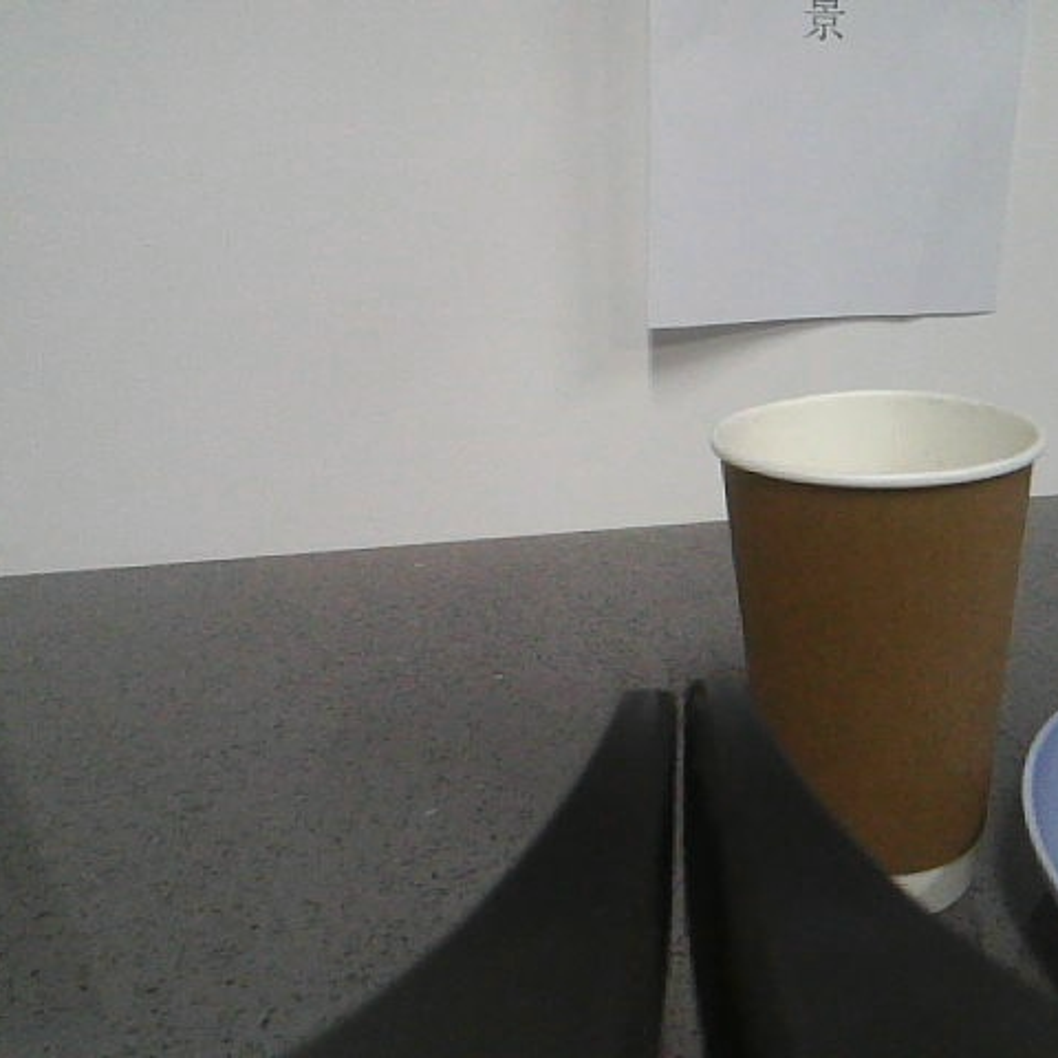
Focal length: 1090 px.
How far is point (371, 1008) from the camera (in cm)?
6.3
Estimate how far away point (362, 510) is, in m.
0.618
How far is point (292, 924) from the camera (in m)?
0.302
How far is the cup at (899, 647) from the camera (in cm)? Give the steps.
Physical size: about 6.9 cm
Opposite edges: (740, 624), (1006, 663)
Apparent size = sqrt((1006 - 740)^2 + (663 - 624)^2) = 269 px
Depth = focal length * physical size / apparent size = 1090 * 6.9 / 269 = 28.0 cm
